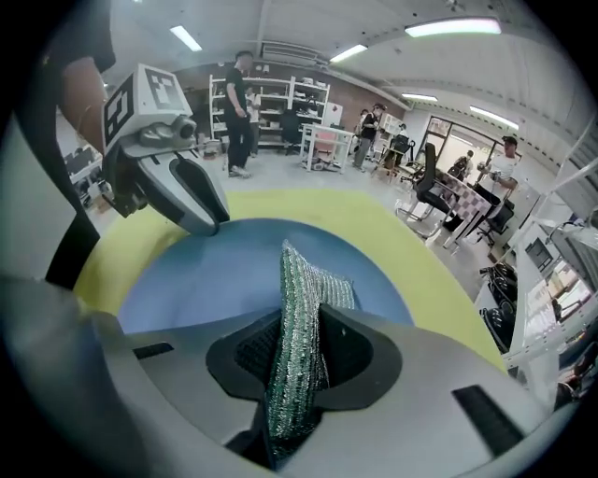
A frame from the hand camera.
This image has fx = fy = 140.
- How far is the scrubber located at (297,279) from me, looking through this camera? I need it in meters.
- Around 0.104 meters.
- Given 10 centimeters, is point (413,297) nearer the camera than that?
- No
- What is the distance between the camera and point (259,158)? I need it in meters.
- Point (259,158) sits about 2.876 meters away.
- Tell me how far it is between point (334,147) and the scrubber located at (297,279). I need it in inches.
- Best guess: 140.0 inches.
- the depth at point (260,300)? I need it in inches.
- It's about 5.0 inches away.
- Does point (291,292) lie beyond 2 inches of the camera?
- Yes
